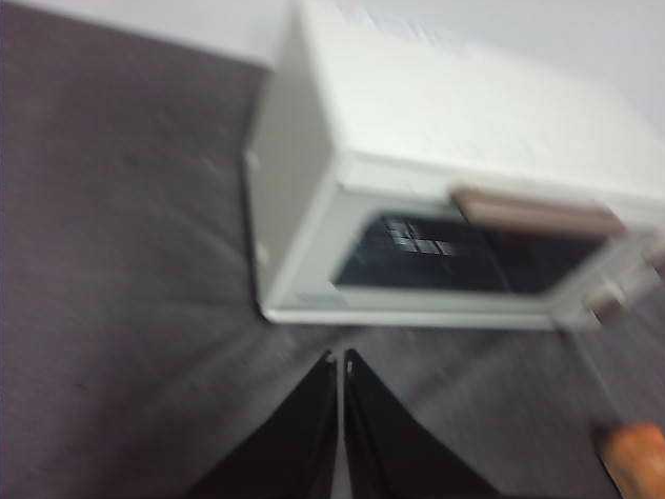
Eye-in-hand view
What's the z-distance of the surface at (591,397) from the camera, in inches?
19.0 in
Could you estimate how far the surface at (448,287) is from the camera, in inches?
19.3 in
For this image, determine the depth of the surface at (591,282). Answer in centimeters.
44.0 cm
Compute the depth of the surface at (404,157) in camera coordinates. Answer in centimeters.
26.9 cm
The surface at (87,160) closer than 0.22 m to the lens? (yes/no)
no
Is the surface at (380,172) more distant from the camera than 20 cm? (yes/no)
yes
